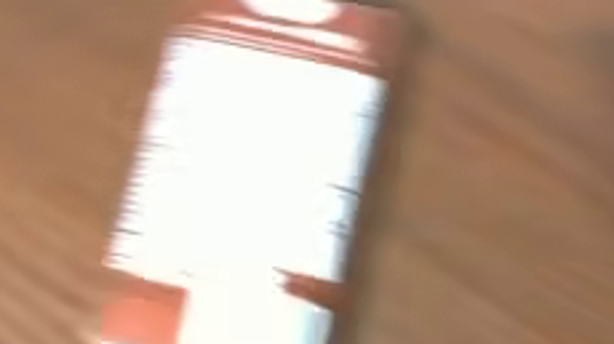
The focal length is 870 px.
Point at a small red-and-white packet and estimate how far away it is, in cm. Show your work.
Pixel: (228, 254)
Opposite edges: (137, 158), (356, 207)
Span in the image = √((356 - 137)² + (207 - 158)²) = 224 px
Real span ≈ 8.5 cm
Depth = focal length × real span / span in the image = 870 × 8.5 / 224 = 33.0 cm
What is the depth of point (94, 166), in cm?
36.2
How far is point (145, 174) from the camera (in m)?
0.33
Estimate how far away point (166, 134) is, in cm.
33.3
